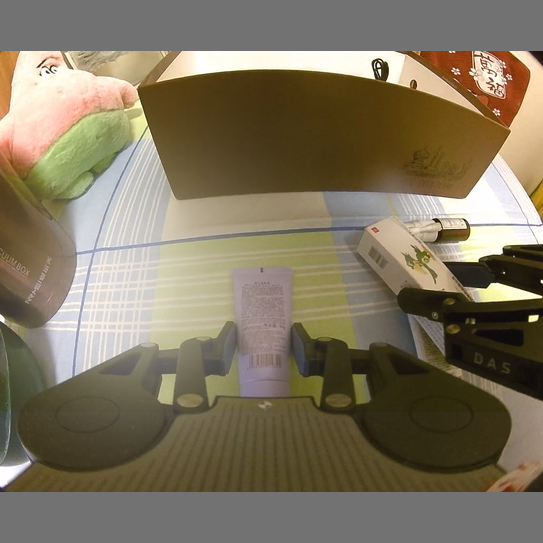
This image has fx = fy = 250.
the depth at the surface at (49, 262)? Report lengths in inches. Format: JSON {"estimate_in": 6.0}
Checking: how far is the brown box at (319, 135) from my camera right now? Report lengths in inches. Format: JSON {"estimate_in": 6.7}
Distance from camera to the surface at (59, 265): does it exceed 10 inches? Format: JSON {"estimate": false}
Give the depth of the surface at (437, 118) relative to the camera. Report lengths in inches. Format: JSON {"estimate_in": 5.6}
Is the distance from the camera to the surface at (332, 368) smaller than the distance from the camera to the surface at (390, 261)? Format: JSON {"estimate": true}
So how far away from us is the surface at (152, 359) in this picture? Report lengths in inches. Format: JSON {"estimate_in": 3.2}
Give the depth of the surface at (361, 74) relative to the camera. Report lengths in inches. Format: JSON {"estimate_in": 11.8}
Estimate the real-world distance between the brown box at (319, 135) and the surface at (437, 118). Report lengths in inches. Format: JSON {"estimate_in": 4.1}
